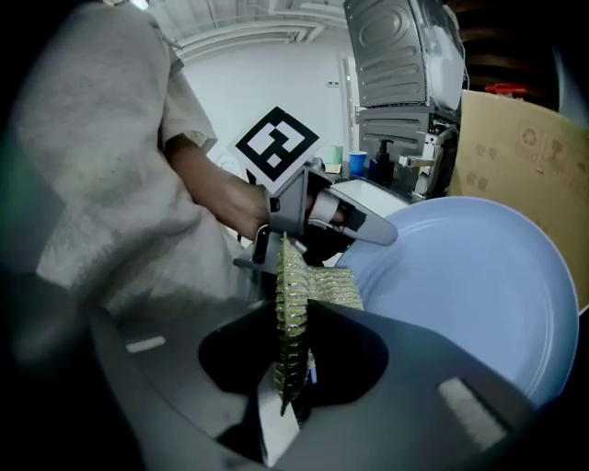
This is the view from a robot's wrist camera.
The surface at (384, 132) lies at roughly 616 millimeters from the camera.
The distance between the lens and the surface at (377, 239) is 131 millimeters.
The picture puts the surface at (302, 175) at a depth of 101 millimeters.
When the surface at (332, 146) and the surface at (236, 120) are compared by camera distance, the farther is the surface at (236, 120).
The estimated distance from the surface at (239, 262) to the surface at (236, 120) is 2271 millimeters.
Straight-line distance, the surface at (332, 146) to the surface at (377, 239): 586 millimeters.
